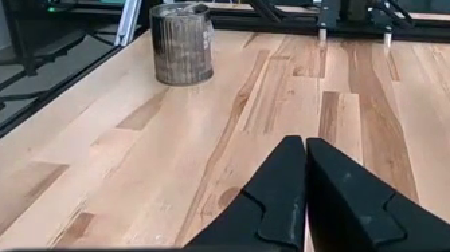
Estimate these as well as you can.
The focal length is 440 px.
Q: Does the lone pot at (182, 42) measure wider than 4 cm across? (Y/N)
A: Y
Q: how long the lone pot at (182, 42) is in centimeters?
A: 10.7
